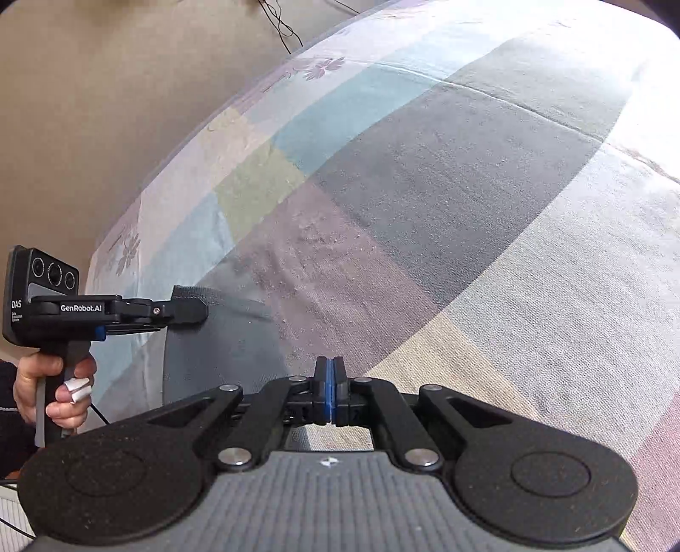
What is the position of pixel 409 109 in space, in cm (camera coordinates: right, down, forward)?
(9.5, -22.3, 32.7)

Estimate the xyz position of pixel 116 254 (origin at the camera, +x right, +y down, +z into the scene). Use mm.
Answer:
(-551, -104, 682)

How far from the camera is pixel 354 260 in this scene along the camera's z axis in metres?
0.271

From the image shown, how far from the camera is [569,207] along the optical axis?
186 millimetres

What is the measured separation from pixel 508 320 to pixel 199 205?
19.15 inches

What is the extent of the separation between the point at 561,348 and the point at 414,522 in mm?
174

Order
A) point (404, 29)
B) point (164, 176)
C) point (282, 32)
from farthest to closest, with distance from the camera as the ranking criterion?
point (282, 32) > point (164, 176) > point (404, 29)

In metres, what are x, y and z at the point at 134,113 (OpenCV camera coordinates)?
(-0.813, -0.752, 0.972)

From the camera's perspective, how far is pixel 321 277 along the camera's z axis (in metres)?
0.281

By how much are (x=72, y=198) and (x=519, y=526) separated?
1559mm

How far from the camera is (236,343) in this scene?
0.295 meters

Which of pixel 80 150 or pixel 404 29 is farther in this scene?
pixel 80 150

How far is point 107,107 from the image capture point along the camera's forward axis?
88.9 cm

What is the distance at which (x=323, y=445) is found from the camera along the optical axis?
194mm

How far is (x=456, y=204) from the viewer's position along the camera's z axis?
24.1 centimetres

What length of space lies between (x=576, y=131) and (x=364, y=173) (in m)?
0.227

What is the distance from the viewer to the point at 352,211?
297 mm

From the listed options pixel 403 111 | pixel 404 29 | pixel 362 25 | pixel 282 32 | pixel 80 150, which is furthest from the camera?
pixel 282 32

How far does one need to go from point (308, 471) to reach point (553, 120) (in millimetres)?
346

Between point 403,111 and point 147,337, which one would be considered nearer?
point 403,111

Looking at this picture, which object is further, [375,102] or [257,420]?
[375,102]

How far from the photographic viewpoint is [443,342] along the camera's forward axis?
20.2cm
